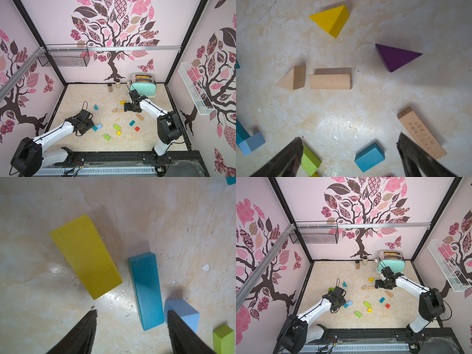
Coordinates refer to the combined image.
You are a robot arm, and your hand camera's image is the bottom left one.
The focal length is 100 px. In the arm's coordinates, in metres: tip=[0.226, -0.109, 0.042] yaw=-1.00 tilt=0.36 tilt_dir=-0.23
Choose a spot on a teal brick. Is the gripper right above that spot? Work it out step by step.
Teal brick: pixel (146, 292)
Spot straight below the gripper: (122, 296)
Error right in the picture ≈ 0.025 m
Error up in the picture ≈ 0.011 m
Picture right, in the arm's axes = (cos(yaw), sin(yaw)) = (cos(-1.00), sin(-1.00)) = (0.540, -0.841)
Picture up, in the arm's axes = (-sin(yaw), cos(yaw)) = (0.841, 0.540)
Move = error right × picture right + error up × picture up = 0.025 × (0.540, -0.841) + 0.011 × (0.841, 0.540) = (0.023, -0.015) m
New position = tip + move = (0.226, -0.109) + (0.023, -0.015) = (0.249, -0.124) m
Length of the move = √(0.023² + (-0.015)²) = 0.027 m
Lined up (within 0.02 m)? 0.027 ≥ 0.02, so no
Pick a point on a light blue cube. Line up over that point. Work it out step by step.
Light blue cube: pixel (186, 314)
Spot straight below the gripper: (122, 296)
Error right in the picture ≈ 0.072 m
Error up in the picture ≈ -0.017 m
Picture right, in the arm's axes = (cos(yaw), sin(yaw)) = (cos(-1.00), sin(-1.00)) = (0.540, -0.841)
Picture up, in the arm's axes = (-sin(yaw), cos(yaw)) = (0.841, 0.540)
Move = error right × picture right + error up × picture up = 0.072 × (0.540, -0.841) + (-0.017) × (0.841, 0.540) = (0.025, -0.070) m
New position = tip + move = (0.226, -0.109) + (0.025, -0.070) = (0.251, -0.179) m
Length of the move = √(0.025² + (-0.070)²) = 0.074 m
Lined up to begin with (within 0.02 m)? 0.074 ≥ 0.02, so no
